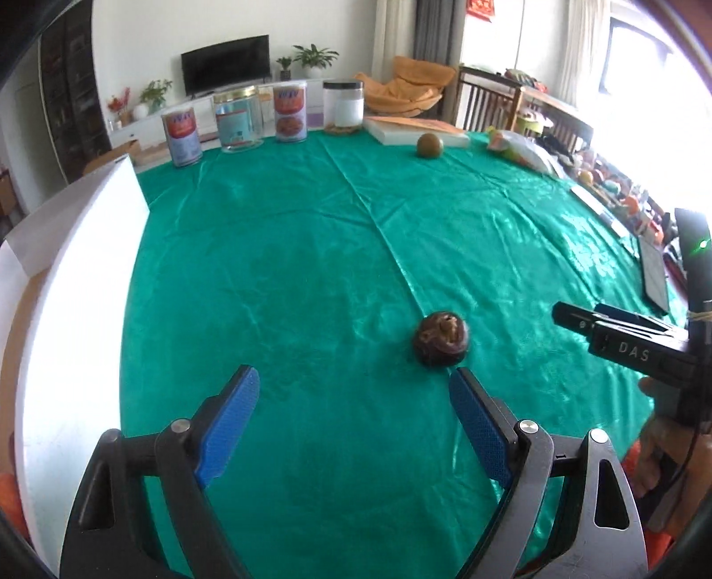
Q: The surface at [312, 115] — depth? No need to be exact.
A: About 2283 mm
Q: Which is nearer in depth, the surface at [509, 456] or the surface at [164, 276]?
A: The surface at [509, 456]
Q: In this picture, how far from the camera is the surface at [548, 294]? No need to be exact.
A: About 240 mm
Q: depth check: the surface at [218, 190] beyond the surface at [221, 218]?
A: Yes
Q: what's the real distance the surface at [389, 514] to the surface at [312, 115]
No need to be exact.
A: About 2913 mm
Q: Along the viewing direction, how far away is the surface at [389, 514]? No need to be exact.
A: About 124 mm
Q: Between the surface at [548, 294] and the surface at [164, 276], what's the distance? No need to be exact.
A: About 403 mm
